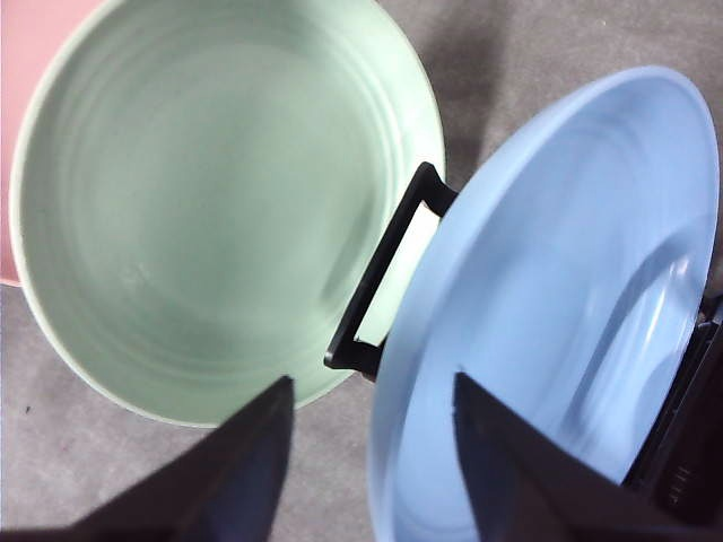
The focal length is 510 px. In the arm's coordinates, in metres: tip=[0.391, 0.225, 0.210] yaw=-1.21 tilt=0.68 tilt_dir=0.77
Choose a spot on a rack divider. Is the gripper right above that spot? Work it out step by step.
Rack divider: at (375, 270)
Where the gripper would land: (374, 391)
Error right in the picture ≈ -0.028 m
Error up in the picture ≈ 0.054 m
Picture right, in the arm's axes = (cos(yaw), sin(yaw)) = (cos(-1.21), sin(-1.21)) = (0.353, -0.936)
Picture up, in the arm's axes = (-sin(yaw), cos(yaw)) = (0.936, 0.353)
Move = error right × picture right + error up × picture up = -0.028 × (0.353, -0.936) + 0.054 × (0.936, 0.353) = (0.041, 0.045) m
Goal = tip + move = (0.391, 0.225) + (0.041, 0.045) = (0.432, 0.270) m
Distance to move = √(0.041² + 0.045²) = 0.061 m
Lined up (within 0.02 m)? 0.061 ≥ 0.02, so no
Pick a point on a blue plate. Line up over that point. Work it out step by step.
Blue plate: at (565, 295)
Where the gripper would land: (374, 391)
Error right in the picture ≈ 0.051 m
Error up in the picture ≈ 0.039 m
Picture right, in the arm's axes = (cos(yaw), sin(yaw)) = (cos(-1.21), sin(-1.21)) = (0.353, -0.936)
Picture up, in the arm's axes = (-sin(yaw), cos(yaw)) = (0.936, 0.353)
Move = error right × picture right + error up × picture up = 0.051 × (0.353, -0.936) + 0.039 × (0.936, 0.353) = (0.055, -0.034) m
Goal = tip + move = (0.391, 0.225) + (0.055, -0.034) = (0.446, 0.191) m
Distance to move = √(0.055² + (-0.034)²) = 0.065 m
Lined up before the move (within 0.02 m)? 0.065 ≥ 0.02, so no
